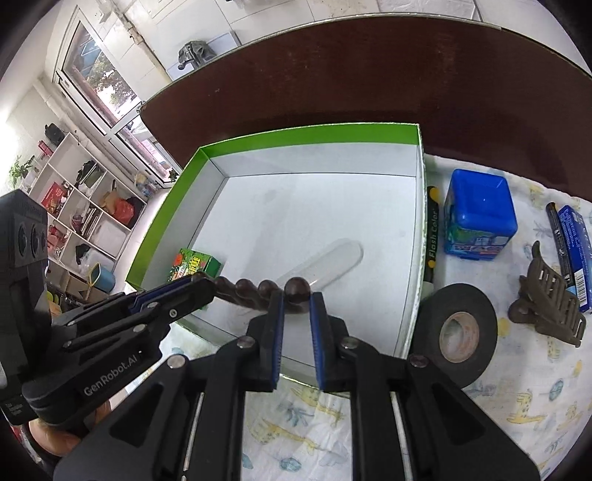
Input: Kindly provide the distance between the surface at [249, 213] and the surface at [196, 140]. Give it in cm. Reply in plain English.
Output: The vector from the surface at [249, 213] to the surface at [196, 140] has a length of 16.7 cm.
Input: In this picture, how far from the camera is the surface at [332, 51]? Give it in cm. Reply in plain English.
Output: The camera sees the surface at [332, 51] at a depth of 13.7 cm.
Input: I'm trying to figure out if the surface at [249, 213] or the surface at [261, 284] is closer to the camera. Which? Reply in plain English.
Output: Weighing the surface at [249, 213] against the surface at [261, 284] for camera distance, the nearer is the surface at [261, 284].
